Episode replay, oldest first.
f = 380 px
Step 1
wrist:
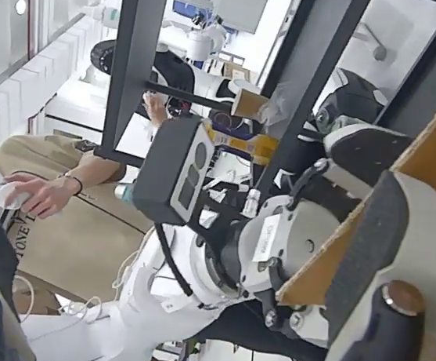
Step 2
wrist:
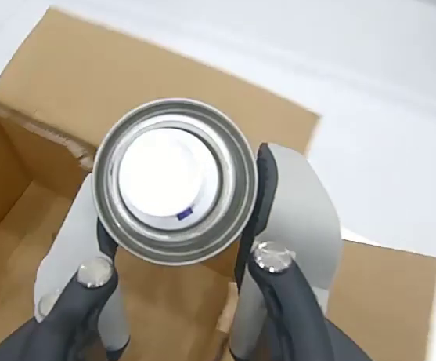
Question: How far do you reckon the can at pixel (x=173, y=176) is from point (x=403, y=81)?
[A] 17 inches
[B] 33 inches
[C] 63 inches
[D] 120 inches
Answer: C

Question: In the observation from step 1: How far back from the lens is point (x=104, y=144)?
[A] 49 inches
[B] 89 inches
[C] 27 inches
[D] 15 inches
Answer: C

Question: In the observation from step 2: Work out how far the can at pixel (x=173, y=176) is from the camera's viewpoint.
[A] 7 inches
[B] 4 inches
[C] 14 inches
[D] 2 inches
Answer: B

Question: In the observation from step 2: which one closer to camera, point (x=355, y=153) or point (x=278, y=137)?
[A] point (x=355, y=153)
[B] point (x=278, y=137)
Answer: B

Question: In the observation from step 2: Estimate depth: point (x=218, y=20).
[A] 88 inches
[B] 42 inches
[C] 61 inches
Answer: C

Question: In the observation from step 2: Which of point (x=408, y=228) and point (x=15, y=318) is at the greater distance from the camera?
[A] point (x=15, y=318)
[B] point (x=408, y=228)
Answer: B

